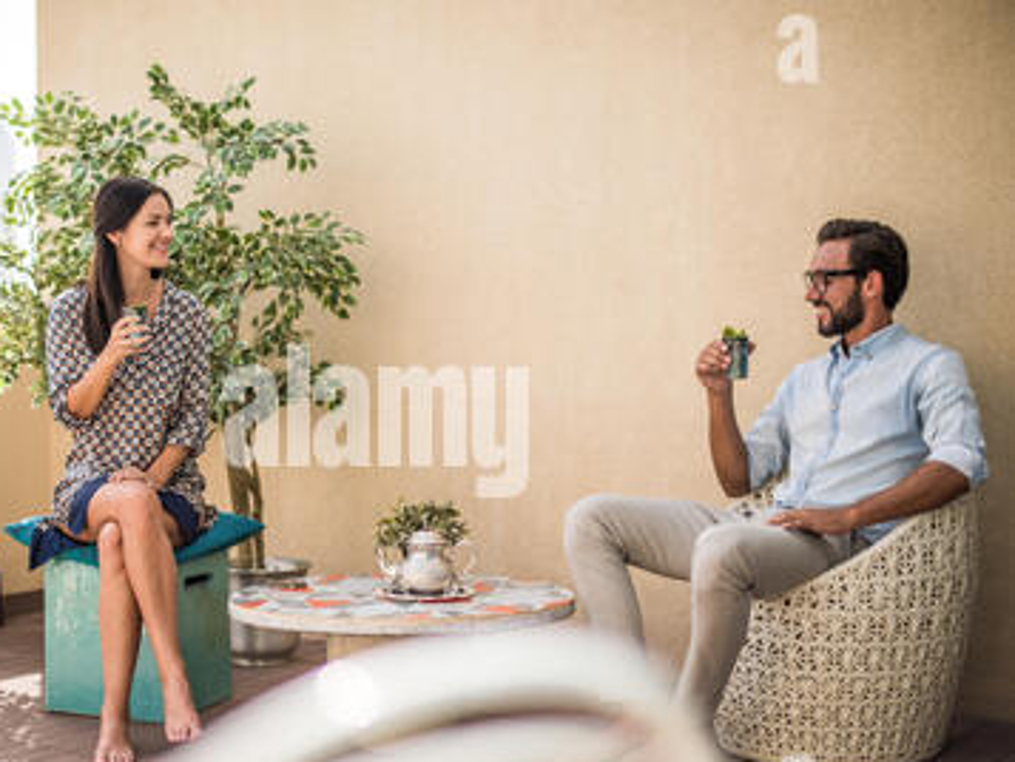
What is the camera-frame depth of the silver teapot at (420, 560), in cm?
349.4
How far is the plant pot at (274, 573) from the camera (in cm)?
433.6
